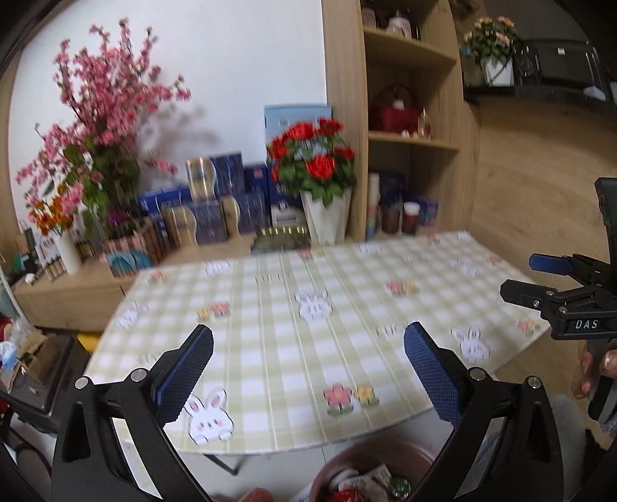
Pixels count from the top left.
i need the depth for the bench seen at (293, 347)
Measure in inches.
15.7 inches
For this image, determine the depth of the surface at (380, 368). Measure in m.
0.347 metres
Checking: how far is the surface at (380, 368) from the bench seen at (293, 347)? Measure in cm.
15.6 centimetres
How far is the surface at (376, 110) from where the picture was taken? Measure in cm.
82.9 centimetres
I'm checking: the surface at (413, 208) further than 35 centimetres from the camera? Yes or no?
yes
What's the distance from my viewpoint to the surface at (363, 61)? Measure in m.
0.515 metres
